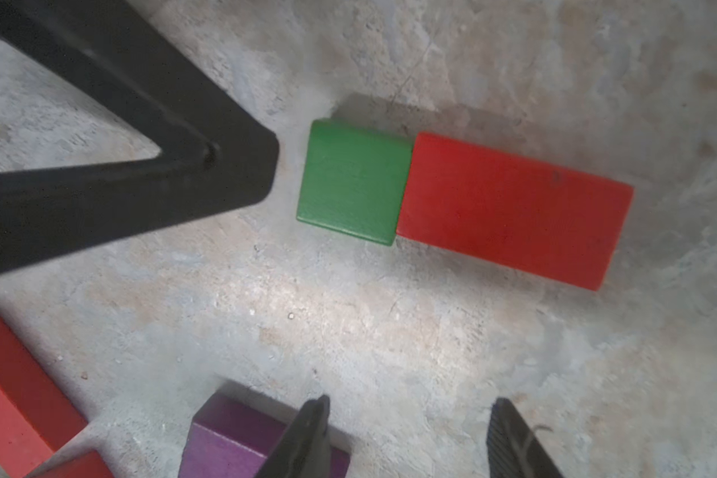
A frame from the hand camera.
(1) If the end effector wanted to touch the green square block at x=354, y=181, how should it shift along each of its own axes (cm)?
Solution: The fingertips will meet the green square block at x=354, y=181 after a gripper-frame move of 1.7 cm to the left, 4.0 cm up and 4.0 cm forward.
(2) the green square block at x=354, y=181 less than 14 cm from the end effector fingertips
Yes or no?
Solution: yes
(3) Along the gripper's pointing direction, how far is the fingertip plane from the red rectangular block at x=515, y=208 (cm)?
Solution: Still 3.3 cm.
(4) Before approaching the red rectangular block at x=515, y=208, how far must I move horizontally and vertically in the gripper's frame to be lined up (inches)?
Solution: You'd move 1.2 in to the right and 1.4 in up.
